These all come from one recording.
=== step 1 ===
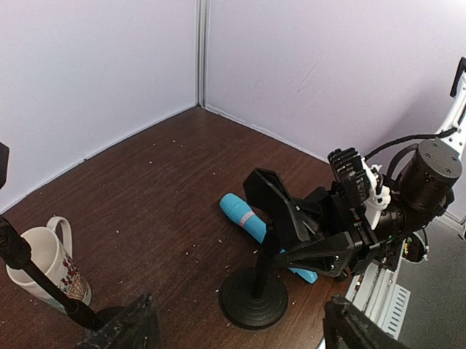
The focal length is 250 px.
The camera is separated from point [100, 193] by 513 mm.
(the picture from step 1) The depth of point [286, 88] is 704 mm.
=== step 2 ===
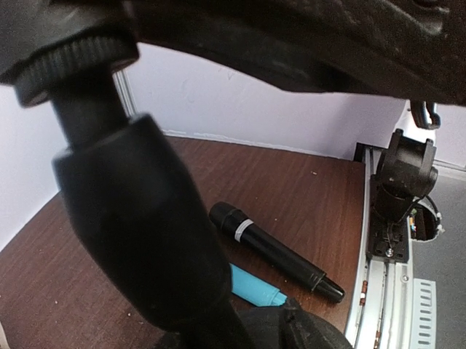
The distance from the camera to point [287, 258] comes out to 309 mm.
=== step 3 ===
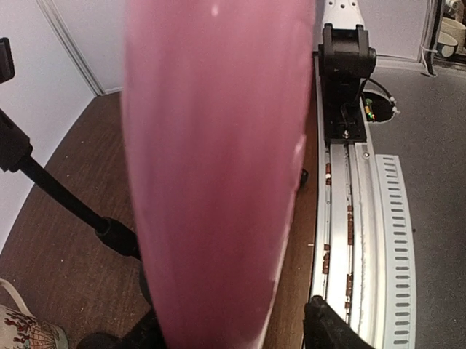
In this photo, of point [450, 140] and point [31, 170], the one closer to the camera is point [31, 170].
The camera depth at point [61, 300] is 304 mm.
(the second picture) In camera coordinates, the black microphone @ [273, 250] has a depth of 322 mm.
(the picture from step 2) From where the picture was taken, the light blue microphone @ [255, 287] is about 282 mm away.
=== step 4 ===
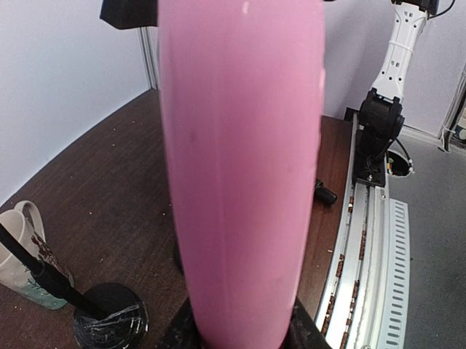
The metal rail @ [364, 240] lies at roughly 350 mm from the camera.
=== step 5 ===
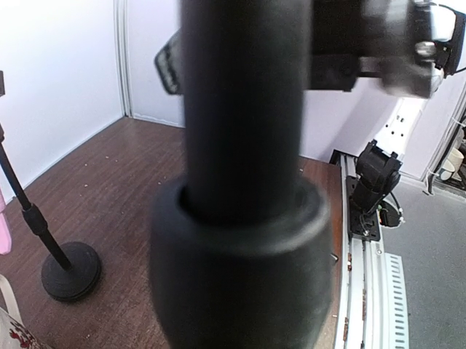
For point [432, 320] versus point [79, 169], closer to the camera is point [432, 320].
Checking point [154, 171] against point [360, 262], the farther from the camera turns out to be point [154, 171].
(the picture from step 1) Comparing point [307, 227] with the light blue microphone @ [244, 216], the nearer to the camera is point [307, 227].
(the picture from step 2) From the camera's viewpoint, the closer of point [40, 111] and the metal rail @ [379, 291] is the metal rail @ [379, 291].
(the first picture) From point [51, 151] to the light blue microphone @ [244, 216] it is 539 mm.
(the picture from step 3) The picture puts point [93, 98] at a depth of 712 mm.
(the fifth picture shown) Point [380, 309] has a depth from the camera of 308 mm.
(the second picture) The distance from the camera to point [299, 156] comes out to 538 mm.
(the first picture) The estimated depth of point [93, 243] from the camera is 411 mm.
